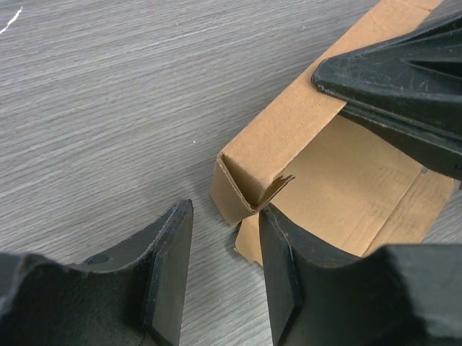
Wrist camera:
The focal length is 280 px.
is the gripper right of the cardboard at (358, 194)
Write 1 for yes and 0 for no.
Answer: 0
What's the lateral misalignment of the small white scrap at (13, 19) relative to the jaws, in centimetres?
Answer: left: 14.2
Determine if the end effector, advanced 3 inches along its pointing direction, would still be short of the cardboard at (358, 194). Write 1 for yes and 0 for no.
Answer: 0
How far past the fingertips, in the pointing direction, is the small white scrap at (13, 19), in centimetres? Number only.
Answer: 12.0
